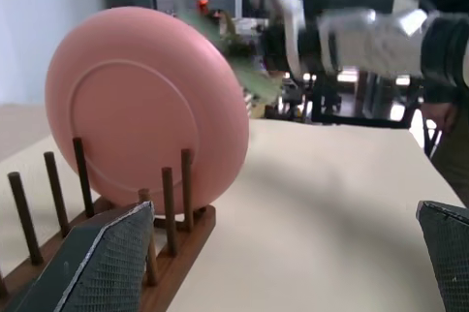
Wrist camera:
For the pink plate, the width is 7.4 in.
